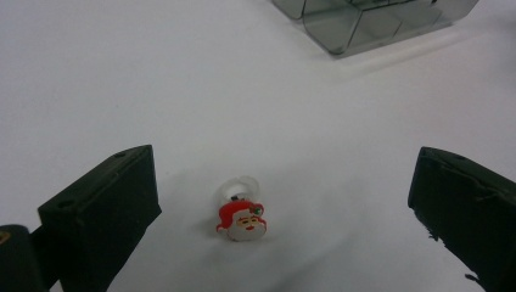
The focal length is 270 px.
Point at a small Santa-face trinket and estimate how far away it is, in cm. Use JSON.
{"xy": [242, 226], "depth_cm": 12.1}
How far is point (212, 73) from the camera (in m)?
0.201
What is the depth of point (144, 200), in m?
0.080
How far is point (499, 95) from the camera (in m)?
0.226
